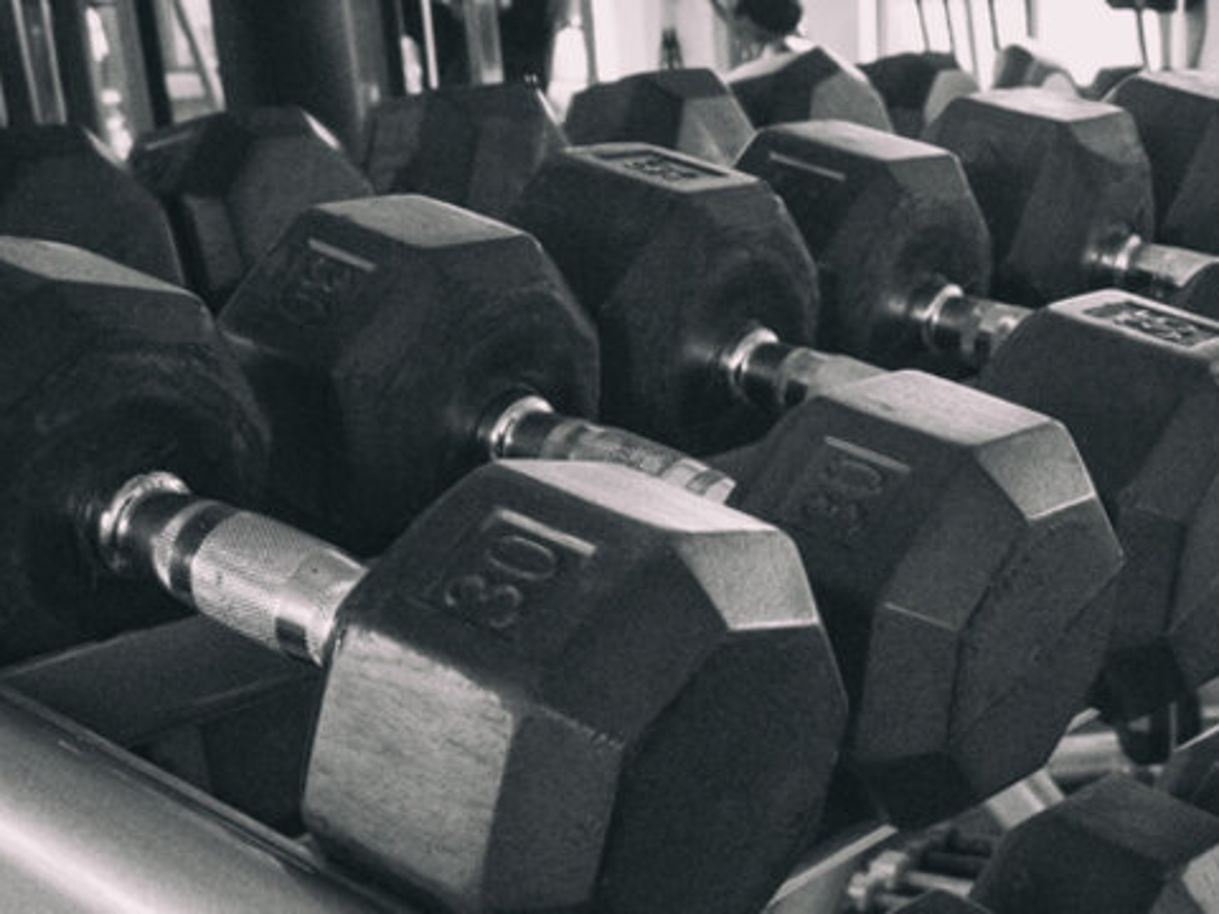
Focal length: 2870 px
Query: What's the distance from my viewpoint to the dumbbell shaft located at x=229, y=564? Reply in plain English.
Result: Judging by eye, the dumbbell shaft located at x=229, y=564 is 36.0 in from the camera.
